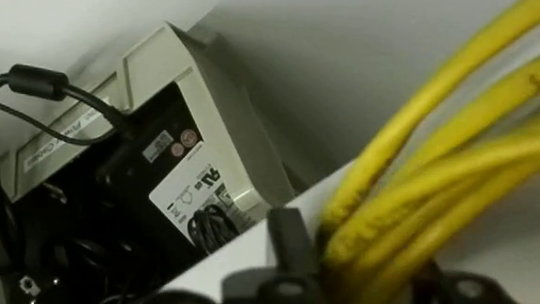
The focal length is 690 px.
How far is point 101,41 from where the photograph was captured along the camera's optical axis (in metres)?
0.497

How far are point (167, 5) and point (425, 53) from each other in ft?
0.641

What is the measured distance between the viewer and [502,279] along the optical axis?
0.183 metres

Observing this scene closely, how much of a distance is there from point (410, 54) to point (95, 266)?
11.07 inches

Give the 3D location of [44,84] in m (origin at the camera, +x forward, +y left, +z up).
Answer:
(0.428, 0.141, 0.041)

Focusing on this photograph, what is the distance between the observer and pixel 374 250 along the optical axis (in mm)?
142

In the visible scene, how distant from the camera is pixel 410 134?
0.487ft

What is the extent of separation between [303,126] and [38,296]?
0.249 m

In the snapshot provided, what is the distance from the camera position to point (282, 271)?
0.139 m

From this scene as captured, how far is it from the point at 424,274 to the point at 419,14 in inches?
15.96

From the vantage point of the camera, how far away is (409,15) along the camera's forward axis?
1.698ft

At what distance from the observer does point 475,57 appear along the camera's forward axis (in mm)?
141

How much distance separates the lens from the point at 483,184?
137mm

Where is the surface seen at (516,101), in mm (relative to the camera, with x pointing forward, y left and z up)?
(137, -47, 9)

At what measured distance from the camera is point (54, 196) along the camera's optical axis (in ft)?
1.549

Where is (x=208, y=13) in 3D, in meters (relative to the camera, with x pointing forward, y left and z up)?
(0.497, 0.044, 0.097)

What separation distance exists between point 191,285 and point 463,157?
0.087m
